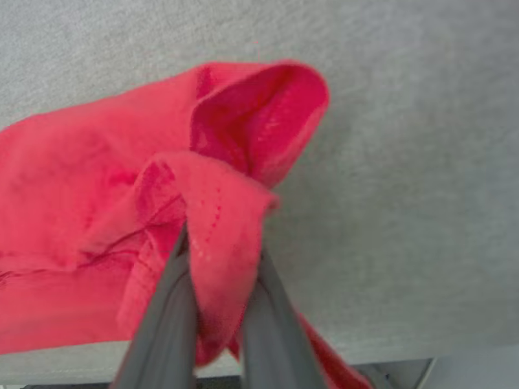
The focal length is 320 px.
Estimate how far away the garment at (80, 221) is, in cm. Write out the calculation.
True size ≈ 13.2 cm
Edges: (48, 113), (115, 339)
Apparent size = √((115 - 48)² + (339 - 113)²) = 236 px
Depth = focal length × true size / apparent size = 320 × 13.2 / 236 = 17.9 cm
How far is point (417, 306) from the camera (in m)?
0.127
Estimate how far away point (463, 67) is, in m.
0.120
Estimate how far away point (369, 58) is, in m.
0.131
